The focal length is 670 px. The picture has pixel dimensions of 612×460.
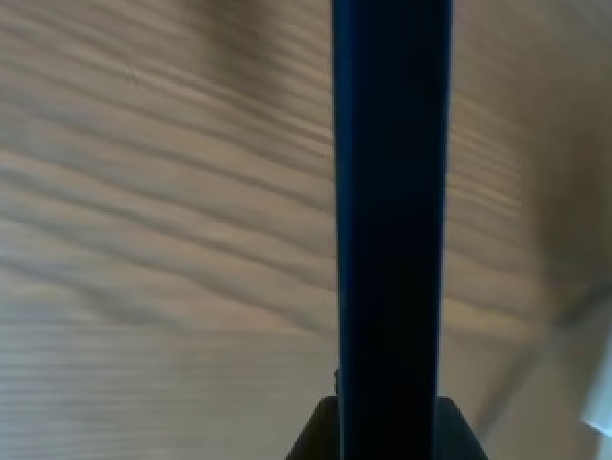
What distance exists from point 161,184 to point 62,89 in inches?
1.86

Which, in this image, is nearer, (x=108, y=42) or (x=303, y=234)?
(x=108, y=42)

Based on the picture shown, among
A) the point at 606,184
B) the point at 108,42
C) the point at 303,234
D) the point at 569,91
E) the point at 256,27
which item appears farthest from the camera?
the point at 606,184

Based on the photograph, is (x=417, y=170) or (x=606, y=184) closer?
(x=417, y=170)

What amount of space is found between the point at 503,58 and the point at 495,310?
5.99 inches

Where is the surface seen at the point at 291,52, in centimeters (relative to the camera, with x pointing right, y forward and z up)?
(-0.5, 26.3, 7.0)

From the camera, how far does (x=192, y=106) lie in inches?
9.69

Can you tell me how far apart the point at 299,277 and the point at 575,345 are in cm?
27.3

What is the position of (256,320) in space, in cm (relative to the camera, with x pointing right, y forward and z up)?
(-2.0, 29.3, -3.8)

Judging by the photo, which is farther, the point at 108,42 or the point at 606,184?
the point at 606,184

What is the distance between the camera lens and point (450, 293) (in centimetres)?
36.7

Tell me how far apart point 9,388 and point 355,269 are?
0.691ft

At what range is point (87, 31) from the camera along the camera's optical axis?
0.219 metres

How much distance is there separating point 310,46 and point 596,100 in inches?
8.76

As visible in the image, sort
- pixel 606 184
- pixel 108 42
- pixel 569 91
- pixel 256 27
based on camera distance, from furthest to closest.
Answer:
pixel 606 184 → pixel 569 91 → pixel 256 27 → pixel 108 42

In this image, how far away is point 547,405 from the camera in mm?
473

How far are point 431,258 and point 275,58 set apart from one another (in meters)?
0.210

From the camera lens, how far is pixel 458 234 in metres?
0.355

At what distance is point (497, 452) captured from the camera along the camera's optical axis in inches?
17.68

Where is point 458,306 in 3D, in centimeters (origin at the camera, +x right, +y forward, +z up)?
(8.7, 37.4, -4.3)

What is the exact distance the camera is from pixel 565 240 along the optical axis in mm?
423

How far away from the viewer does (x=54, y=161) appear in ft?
0.739

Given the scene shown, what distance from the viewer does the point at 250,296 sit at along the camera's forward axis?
11.29 inches
